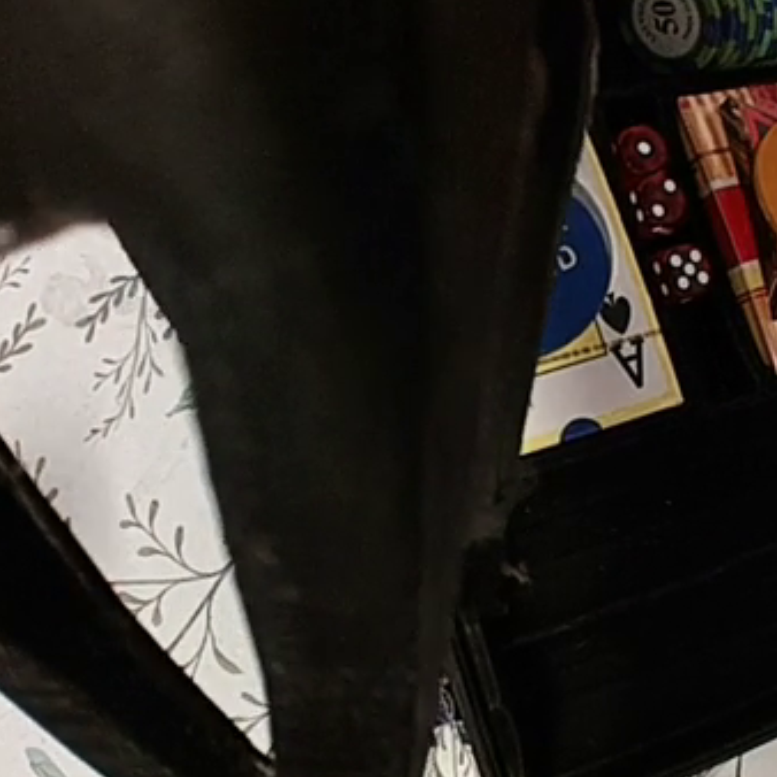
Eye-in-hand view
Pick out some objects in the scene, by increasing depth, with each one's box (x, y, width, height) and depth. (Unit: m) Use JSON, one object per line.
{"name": "red die", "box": [648, 244, 67, 59], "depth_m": 0.218}
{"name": "red die", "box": [628, 172, 62, 69], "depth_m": 0.219}
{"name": "red die", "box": [614, 124, 55, 65], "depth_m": 0.219}

